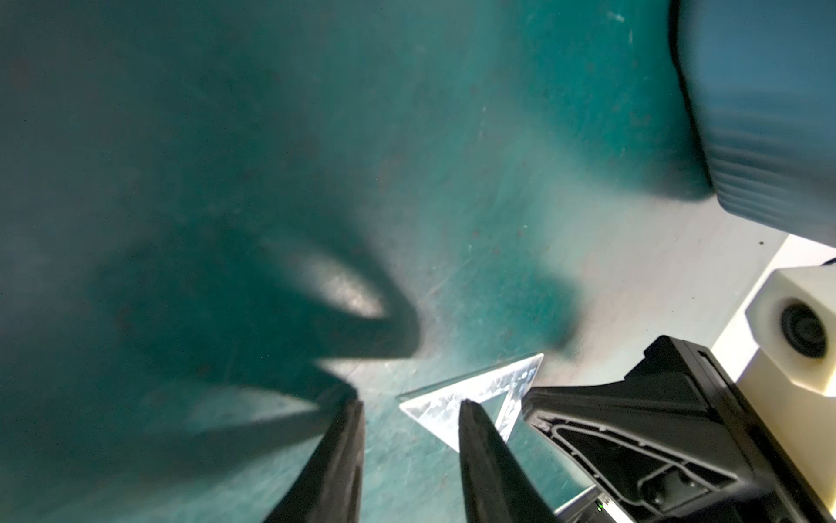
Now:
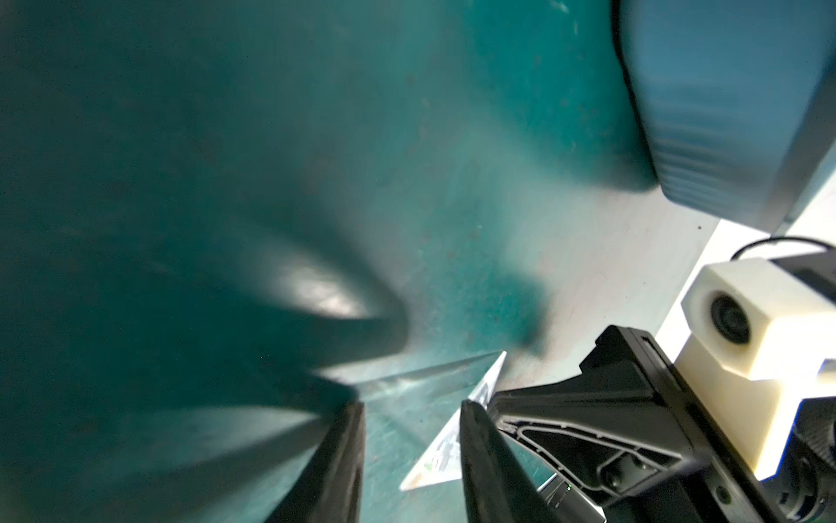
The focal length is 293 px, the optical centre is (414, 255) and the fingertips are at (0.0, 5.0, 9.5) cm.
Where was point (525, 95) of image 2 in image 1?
[577, 101]
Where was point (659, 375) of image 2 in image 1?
[716, 392]
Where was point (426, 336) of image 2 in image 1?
[468, 327]
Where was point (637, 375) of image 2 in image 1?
[689, 388]
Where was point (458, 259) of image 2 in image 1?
[503, 256]
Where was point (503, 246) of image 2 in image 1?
[546, 246]
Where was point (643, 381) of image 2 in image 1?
[697, 395]
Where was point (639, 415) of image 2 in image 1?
[689, 428]
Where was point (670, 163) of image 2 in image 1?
[728, 171]
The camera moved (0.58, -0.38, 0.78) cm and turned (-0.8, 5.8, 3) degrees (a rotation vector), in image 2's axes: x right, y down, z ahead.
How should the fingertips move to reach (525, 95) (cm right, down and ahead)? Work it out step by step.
Same point in image 1: (577, 101)
Lens distortion: small
With the camera's turn undone = (577, 101) rotated by (0.8, -5.8, -3) degrees = (533, 96)
Shift in x = 533 − 525 = 8 px, too small to triangulate
Depth ≈ 8.9 cm
Right of the camera ≈ 3.4 cm
Down from the camera ≈ -4.5 cm
Offset = (right, down, depth) − fingertips = (3.4, -4.5, 8.9) − (0.0, 5.0, 9.5) = (3.4, -9.5, -0.6) cm
Would the fingertips close on that exact spot? no
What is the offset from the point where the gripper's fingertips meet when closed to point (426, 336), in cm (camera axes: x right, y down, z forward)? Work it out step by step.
Same point in image 1: (468, 327)
Lens distortion: small
With the camera's turn undone = (468, 327) rotated by (0.8, -5.8, -3) degrees = (441, 320)
Shift in y = 320 − 336 = -16 px
Pixels from centre = 320 − 255 = 65 px
Depth = (focal length × move down − pixels from centre × move ahead) / shift = (293 × (-0.38) − 65 × 0.78) / (-16) = (-111.34 − 50.7) / (-16) = -162.04 / (-16) = 10.1 cm
Right of the camera ≈ 0.4 cm
Down from the camera ≈ 2.6 cm
Offset = (right, down, depth) − fingertips = (0.4, 2.6, 10.1) − (0.0, 5.0, 9.5) = (0.4, -2.4, 0.6) cm
Would the fingertips close on that exact spot? no
